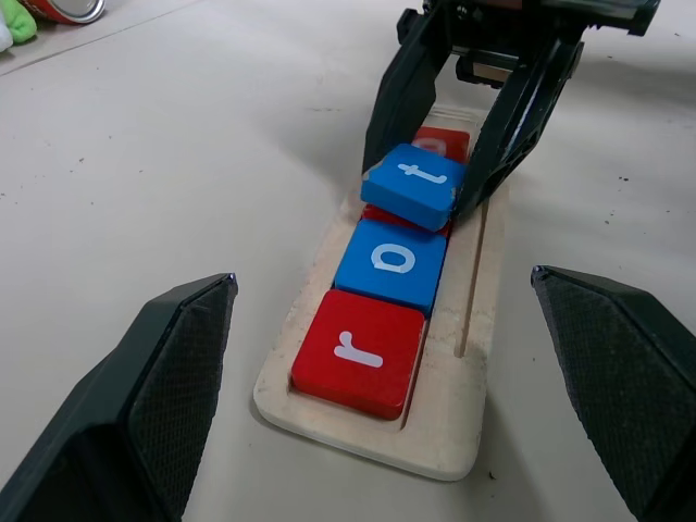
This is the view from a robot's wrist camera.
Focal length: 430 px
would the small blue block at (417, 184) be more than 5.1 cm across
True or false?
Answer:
false
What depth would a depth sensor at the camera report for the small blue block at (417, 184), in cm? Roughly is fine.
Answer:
14 cm
